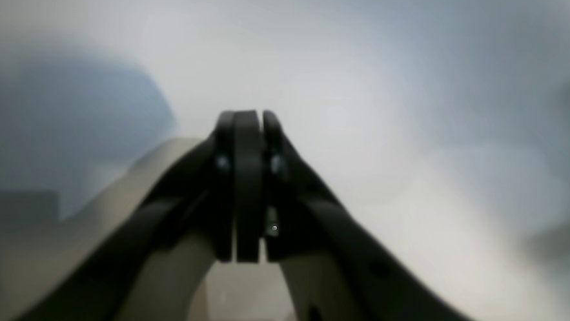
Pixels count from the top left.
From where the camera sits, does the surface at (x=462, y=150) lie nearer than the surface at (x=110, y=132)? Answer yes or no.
no

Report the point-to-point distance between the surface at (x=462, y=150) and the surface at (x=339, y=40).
roughly 7.4 cm

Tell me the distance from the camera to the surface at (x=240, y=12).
That's 15.1 cm.

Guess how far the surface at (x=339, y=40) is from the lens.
About 15.9 cm.

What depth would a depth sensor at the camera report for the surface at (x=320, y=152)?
Estimated at 15.7 cm.

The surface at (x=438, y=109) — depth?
Its depth is about 16.6 cm.

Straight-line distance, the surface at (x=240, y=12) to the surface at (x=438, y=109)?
My estimate is 9.8 cm.

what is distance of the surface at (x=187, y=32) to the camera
Maybe 14.7 cm.

